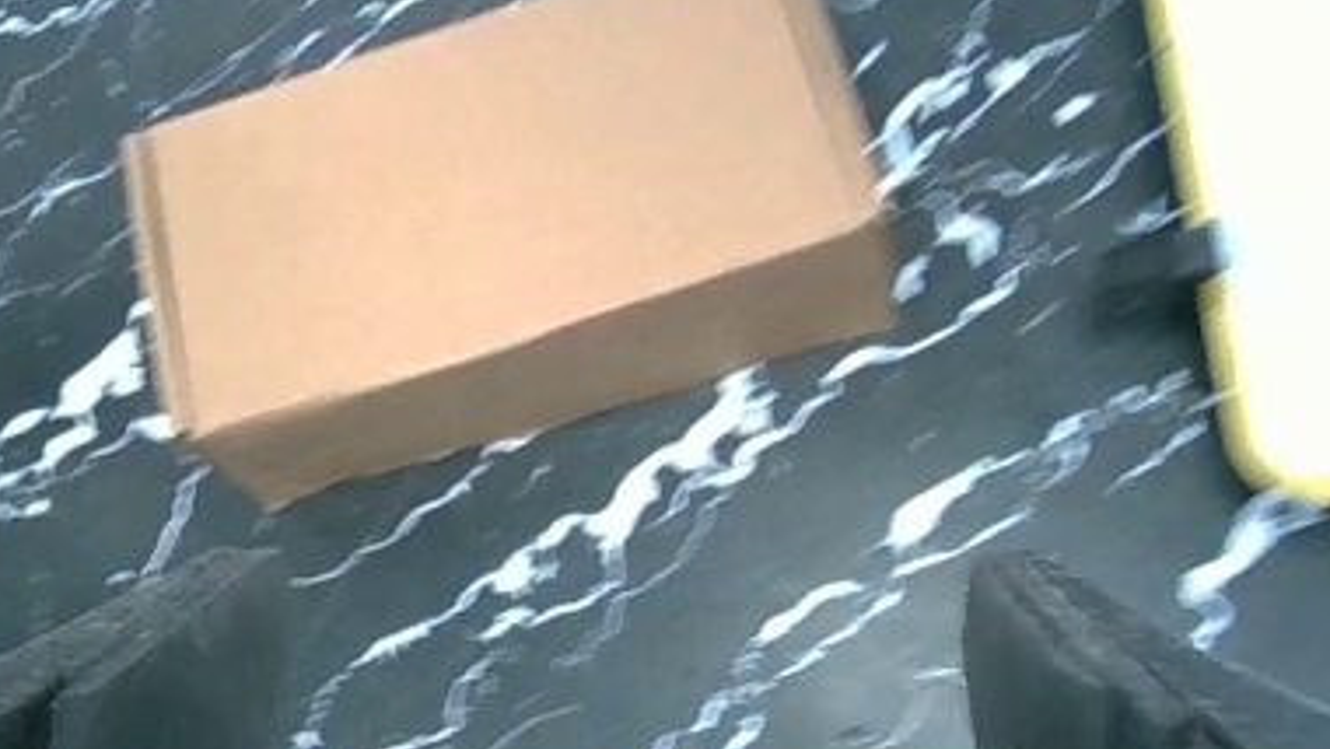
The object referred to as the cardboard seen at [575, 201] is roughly 18.3 centimeters long.
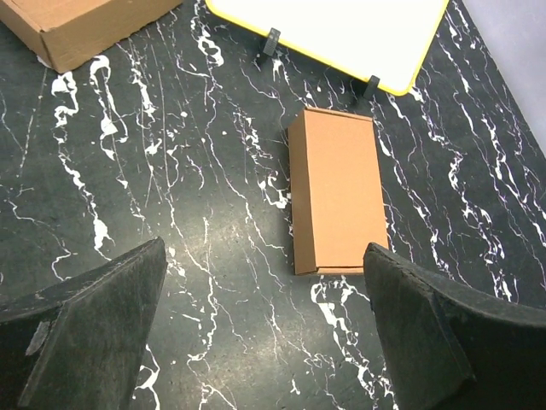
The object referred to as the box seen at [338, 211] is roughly 18.1 centimeters long.
